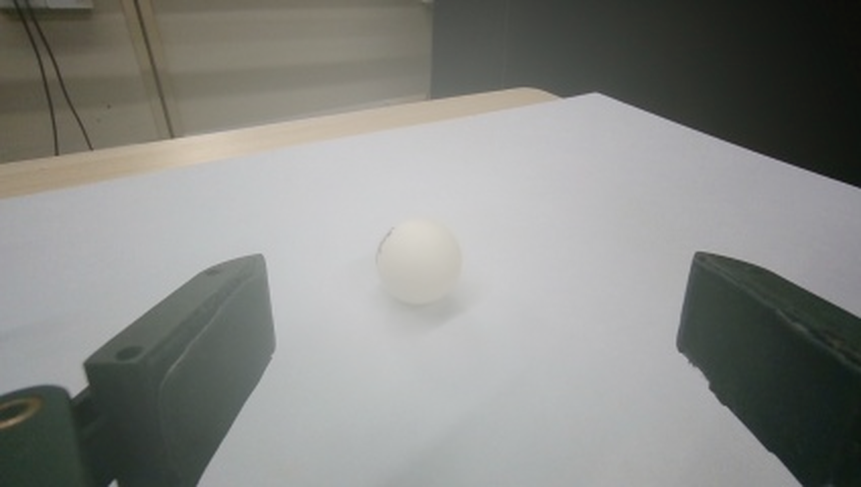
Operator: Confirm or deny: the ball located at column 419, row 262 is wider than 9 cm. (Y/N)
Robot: N
